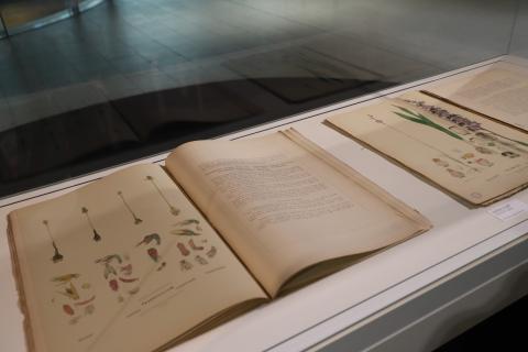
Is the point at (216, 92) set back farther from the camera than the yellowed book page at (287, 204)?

yes

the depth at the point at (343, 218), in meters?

1.020 m

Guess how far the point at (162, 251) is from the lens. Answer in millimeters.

986 mm

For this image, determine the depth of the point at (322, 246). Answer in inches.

37.5 in

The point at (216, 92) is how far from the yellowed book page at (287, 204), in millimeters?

501 mm

